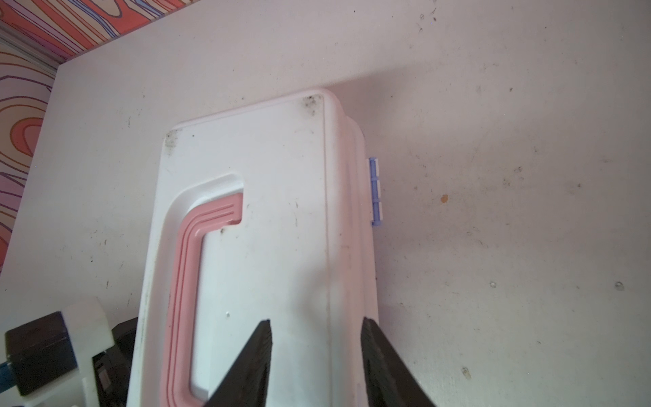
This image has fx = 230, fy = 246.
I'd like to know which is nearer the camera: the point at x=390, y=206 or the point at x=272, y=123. The point at x=272, y=123, by the look of it.
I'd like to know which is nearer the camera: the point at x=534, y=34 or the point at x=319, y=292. The point at x=319, y=292, by the look of it.
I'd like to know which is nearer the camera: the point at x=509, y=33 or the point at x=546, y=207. The point at x=546, y=207, by the look of it.
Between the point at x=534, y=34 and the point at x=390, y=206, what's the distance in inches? Approximately 8.2 inches.
